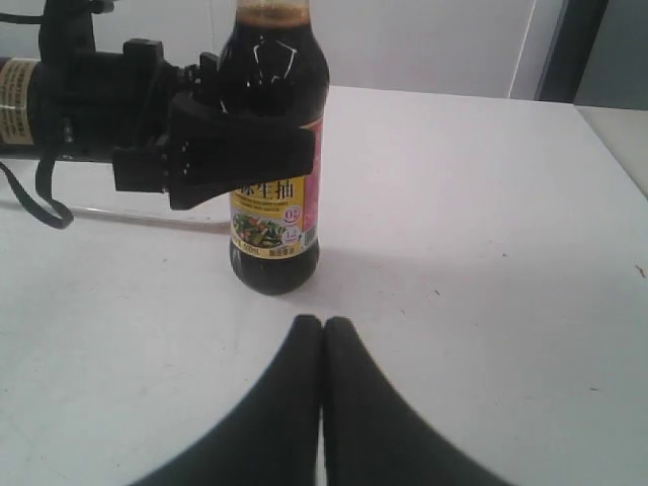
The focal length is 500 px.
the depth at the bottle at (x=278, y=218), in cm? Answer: 30.3
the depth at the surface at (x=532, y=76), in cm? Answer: 108.1
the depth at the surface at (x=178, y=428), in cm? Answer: 27.2
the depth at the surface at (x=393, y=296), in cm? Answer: 36.2
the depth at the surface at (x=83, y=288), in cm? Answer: 35.7
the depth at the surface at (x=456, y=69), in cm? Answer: 108.5
